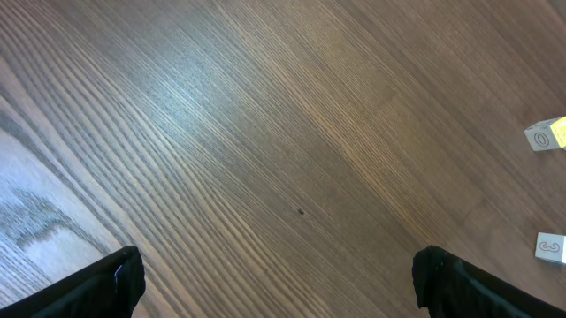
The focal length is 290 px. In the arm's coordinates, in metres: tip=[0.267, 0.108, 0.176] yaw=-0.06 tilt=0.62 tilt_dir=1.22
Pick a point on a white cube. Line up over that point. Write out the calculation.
White cube: at (549, 252)
Spot straight below the gripper: (243, 219)
Error right in the picture ≈ 0.355 m
Error up in the picture ≈ -0.040 m
Picture right, in the arm's axes = (cos(yaw), sin(yaw)) = (cos(-0.06), sin(-0.06)) = (0.998, -0.060)
Picture up, in the arm's axes = (-sin(yaw), cos(yaw)) = (0.060, 0.998)
Move = error right × picture right + error up × picture up = 0.355 × (0.998, -0.060) + (-0.040) × (0.060, 0.998) = (0.352, -0.061) m
New position = tip + move = (0.267, 0.108) + (0.352, -0.061) = (0.619, 0.047) m
Length of the move = √(0.352² + (-0.061)²) = 0.357 m
Lined up to begin with (within 0.02 m)? 0.357 ≥ 0.02, so no
